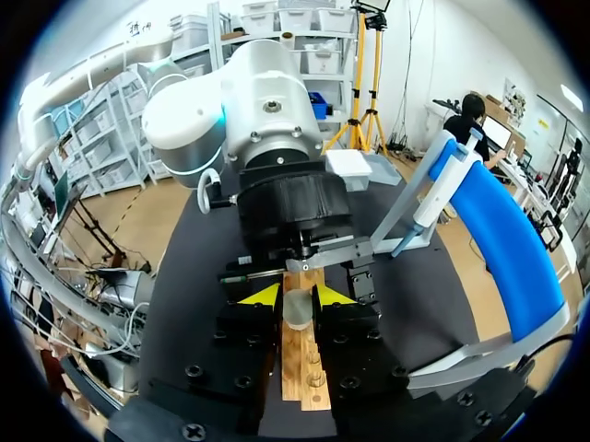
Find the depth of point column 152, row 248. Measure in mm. 1320 mm.
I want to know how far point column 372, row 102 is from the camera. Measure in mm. 1555 mm.
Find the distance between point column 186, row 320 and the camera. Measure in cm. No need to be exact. 29 cm.
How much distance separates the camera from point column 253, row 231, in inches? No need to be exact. 4 in.
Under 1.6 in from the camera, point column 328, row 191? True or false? False.
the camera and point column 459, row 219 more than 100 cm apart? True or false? True.
